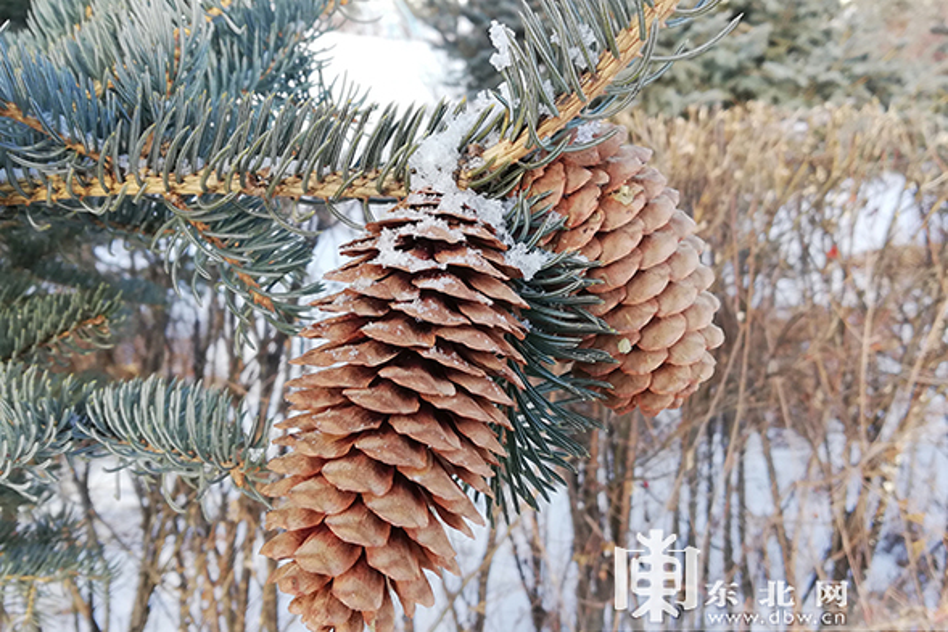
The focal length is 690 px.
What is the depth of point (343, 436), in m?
0.165
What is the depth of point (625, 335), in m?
0.200
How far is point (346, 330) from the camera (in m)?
0.169
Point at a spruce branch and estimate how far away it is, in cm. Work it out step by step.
Location: (174, 433)
Endpoints: (84, 409), (263, 457)
Size in the image = √((263 − 84)² + (457 − 409)²) = 185 px
Real size ≈ 6.0 cm
Distance from the camera = focal length × real size ÷ size in the image = 690 × 6.0 ÷ 185 = 22.4 cm
